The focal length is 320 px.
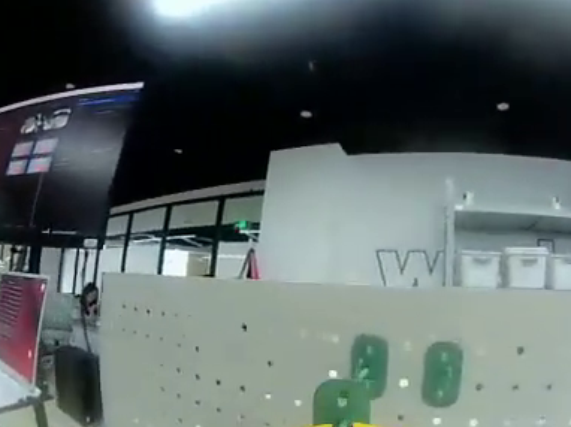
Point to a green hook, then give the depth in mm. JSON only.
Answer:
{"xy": [343, 402], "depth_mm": 135}

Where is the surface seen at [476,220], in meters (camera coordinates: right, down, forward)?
(1.343, -0.001, 1.969)

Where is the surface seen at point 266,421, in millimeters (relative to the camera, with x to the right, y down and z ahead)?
(-20, 161, 210)

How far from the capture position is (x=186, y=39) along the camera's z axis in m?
2.090

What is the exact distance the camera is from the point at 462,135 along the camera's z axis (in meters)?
2.500

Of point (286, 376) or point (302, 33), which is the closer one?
point (286, 376)

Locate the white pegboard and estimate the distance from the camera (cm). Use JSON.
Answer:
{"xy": [558, 418], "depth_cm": 11.5}

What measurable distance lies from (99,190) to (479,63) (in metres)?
2.307

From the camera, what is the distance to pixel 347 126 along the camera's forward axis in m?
2.815

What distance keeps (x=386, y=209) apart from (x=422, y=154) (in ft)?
2.159

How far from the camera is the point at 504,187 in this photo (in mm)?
2319

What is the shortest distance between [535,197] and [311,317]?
9.540ft

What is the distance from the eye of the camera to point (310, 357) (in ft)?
0.688

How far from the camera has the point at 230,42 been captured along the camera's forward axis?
211.1cm

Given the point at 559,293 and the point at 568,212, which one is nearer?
the point at 559,293

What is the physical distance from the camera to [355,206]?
9.388 ft

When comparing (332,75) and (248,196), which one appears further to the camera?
(248,196)

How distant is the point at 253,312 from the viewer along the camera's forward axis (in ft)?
0.791

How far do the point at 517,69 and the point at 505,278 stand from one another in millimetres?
1528
